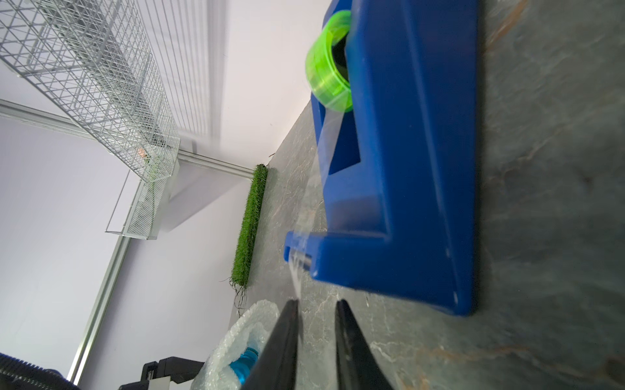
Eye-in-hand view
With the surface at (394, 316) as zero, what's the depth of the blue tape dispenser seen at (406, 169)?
-1.6 inches
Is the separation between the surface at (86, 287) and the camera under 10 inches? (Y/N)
N
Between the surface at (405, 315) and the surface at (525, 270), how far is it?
2.2 inches
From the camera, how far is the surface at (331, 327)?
6.7 inches
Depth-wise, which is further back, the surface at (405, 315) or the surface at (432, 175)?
the surface at (405, 315)
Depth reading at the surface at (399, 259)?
2.8 inches
